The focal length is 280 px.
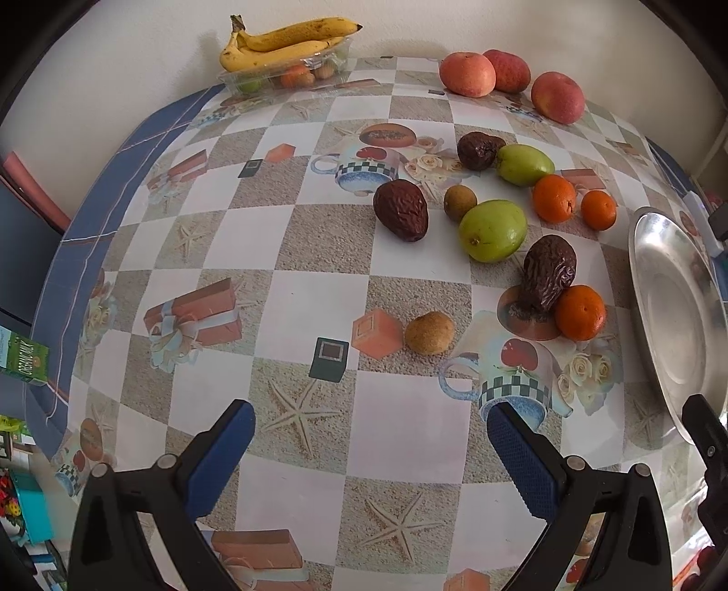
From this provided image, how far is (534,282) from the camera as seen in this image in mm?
149

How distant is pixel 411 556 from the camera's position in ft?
0.395

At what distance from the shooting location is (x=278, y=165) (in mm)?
223

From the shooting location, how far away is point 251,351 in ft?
0.550

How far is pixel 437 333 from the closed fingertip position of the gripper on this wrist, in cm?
4.7

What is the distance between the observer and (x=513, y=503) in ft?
0.414

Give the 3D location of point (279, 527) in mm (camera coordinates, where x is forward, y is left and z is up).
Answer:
(131, 55, -127)

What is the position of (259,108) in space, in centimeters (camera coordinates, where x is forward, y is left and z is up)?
(27.2, 14.5, 28.2)

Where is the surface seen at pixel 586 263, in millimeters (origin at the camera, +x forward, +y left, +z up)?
(174, -178, 46)

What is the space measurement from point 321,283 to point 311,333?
34mm

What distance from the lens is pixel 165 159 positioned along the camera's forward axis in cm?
25.8

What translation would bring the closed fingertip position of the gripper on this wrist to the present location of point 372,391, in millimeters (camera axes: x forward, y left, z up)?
(25, -3, -6)

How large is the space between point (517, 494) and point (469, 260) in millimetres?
157

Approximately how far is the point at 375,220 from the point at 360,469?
16.6cm

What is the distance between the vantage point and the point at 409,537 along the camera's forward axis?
12.6cm

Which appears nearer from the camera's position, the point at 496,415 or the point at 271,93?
the point at 496,415

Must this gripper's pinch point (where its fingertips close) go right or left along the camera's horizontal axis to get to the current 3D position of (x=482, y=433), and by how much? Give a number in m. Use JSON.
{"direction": "right", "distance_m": 0.066}

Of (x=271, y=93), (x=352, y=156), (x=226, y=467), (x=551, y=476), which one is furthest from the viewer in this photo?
(x=271, y=93)

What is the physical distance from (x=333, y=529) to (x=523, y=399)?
13.8 centimetres

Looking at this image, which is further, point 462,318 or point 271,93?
point 271,93

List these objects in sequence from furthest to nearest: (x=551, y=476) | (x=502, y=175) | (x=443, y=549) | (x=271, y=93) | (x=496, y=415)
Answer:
(x=271, y=93)
(x=502, y=175)
(x=443, y=549)
(x=496, y=415)
(x=551, y=476)

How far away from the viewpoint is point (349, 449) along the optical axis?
146mm

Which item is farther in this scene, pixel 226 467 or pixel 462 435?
pixel 462 435

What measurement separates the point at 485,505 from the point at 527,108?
1.439 ft

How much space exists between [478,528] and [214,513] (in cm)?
17.0

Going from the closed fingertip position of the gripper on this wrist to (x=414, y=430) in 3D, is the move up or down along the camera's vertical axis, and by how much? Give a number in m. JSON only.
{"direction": "down", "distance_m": 0.027}

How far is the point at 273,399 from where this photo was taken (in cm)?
15.8
